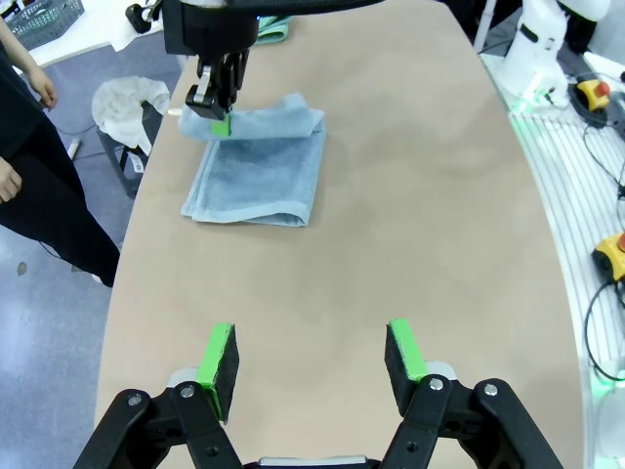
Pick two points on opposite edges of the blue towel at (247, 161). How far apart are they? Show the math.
Real size ≈ 17.4 cm
Opposite edges: (201, 163), (320, 159)
Size in the image = √((320 − 201)² + (163 − 159)²) = 119 px
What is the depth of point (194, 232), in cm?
44.7
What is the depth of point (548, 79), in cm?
66.2
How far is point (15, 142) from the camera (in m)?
0.573
